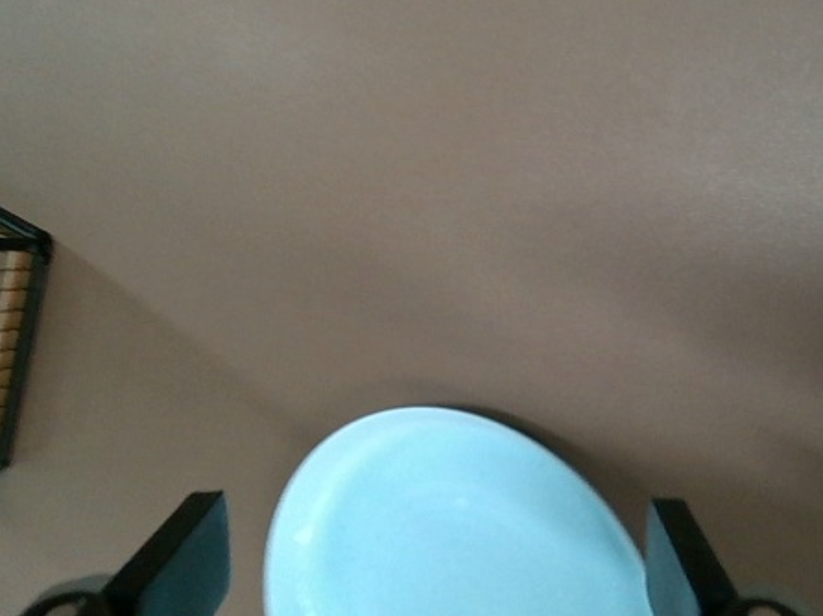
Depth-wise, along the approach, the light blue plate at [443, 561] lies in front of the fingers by 128 mm.
